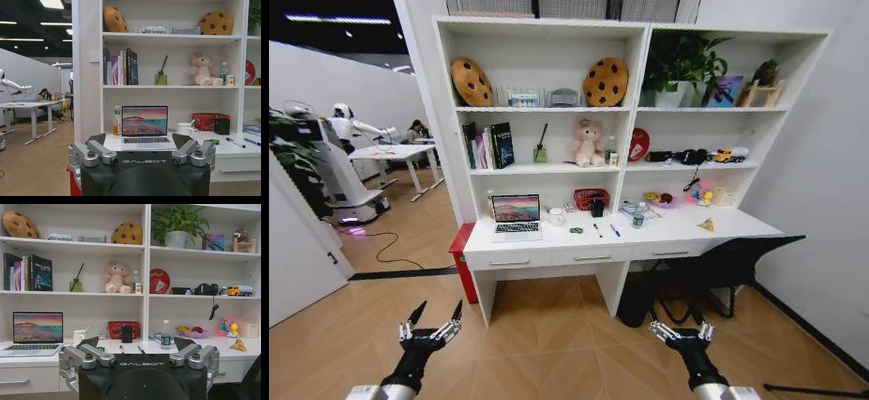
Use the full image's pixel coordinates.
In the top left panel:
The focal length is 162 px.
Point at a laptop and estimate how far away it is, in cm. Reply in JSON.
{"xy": [144, 127], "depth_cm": 103.2}
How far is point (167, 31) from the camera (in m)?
1.170
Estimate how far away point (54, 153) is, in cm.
265.8
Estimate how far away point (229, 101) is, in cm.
123.0
